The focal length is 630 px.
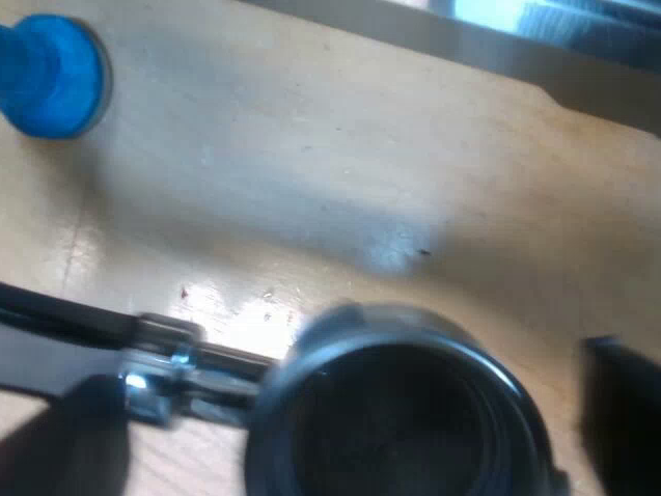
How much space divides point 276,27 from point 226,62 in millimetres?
24

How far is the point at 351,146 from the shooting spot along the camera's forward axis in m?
0.25

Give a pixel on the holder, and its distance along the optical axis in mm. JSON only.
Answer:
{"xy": [195, 362], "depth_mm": 145}

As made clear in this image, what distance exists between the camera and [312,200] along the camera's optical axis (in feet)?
0.83

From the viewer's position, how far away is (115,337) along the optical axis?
0.469ft

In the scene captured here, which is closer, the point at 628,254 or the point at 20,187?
the point at 628,254

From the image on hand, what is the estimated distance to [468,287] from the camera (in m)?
0.24

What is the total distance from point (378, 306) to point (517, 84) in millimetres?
98

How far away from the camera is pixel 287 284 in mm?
257

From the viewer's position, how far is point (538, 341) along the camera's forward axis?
23.7cm

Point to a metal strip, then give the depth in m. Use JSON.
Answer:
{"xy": [496, 52], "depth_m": 0.228}

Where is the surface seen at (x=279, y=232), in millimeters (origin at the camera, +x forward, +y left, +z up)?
(257, 21, 6)

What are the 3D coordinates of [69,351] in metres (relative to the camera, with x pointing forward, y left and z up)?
(0.141, 0.057, -0.023)

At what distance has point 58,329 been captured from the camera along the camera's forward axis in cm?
14.2

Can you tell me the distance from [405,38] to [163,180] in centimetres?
11.3

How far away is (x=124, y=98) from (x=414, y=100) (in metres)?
0.12

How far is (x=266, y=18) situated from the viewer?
0.25m

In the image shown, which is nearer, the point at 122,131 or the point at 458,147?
the point at 458,147
